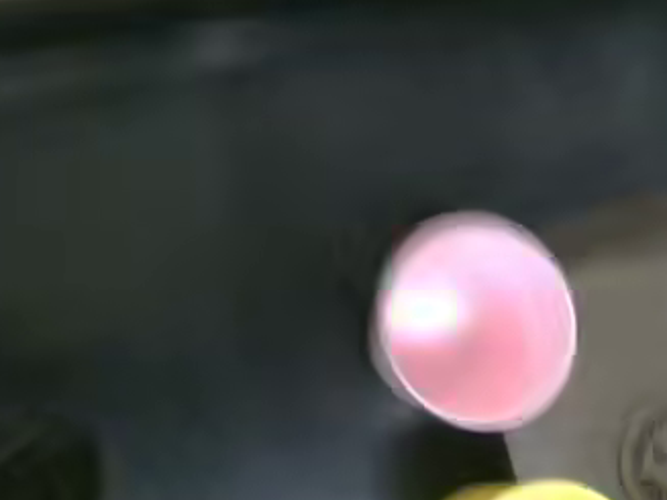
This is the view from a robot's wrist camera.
Prompt: How much is the distance from point 60,23 to point 382,435? [centimetres]
Response: 25.6 cm.

Prompt: Say how far point 604,147 is from point 376,86. [centimetres]
Response: 15.1 cm.

Prompt: Report the depth value at point 625,260. [centimetres]
Response: 39.3 cm.

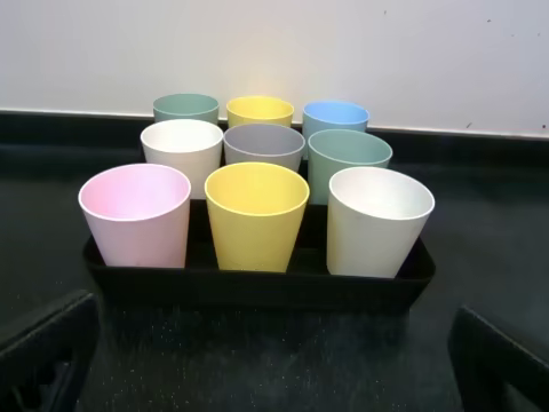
Prompt: How much is the distance from point 523,133 to point 52,229? [centimetres]
Response: 62.8 cm.

Prompt: Say how far point 467,176 is from the black tray at 253,287. [centimetres]
Response: 43.7 cm.

Prompt: Report the depth value at the black tray at 253,287. [centimetres]
Response: 28.1 cm.

